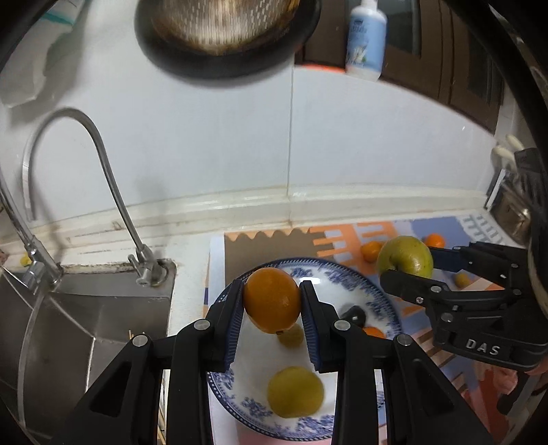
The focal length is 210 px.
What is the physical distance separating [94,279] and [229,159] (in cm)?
30.9

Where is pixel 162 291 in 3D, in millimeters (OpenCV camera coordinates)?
(-153, 83, 260)

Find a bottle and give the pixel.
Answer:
[365,38]

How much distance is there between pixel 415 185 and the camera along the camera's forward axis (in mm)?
359

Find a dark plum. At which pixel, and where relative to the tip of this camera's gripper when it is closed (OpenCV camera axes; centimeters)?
(355, 313), offset (8.9, 5.2, 7.0)

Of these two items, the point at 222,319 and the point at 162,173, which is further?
the point at 162,173

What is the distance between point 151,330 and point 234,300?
20.0 centimetres

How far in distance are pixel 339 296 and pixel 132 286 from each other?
0.967 ft

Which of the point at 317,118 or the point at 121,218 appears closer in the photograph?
the point at 317,118

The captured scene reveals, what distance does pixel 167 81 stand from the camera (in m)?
0.19

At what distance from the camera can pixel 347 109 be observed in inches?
9.90

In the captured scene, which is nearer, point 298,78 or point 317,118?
point 298,78

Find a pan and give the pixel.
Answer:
[223, 38]

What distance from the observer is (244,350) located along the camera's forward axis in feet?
0.61

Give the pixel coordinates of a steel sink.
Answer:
[69, 325]

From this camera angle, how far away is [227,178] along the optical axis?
11.81 inches

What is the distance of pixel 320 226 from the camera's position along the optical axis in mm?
337

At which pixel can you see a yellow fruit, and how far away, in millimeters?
(295, 392), 127 millimeters

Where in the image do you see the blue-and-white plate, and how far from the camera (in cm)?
(377, 301), 22.0 cm

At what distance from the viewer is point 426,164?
0.33 m

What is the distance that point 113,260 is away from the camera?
0.28 m

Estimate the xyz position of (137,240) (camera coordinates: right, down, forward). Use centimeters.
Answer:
(-17.1, 1.0, 23.1)

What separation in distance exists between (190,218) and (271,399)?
0.28 meters
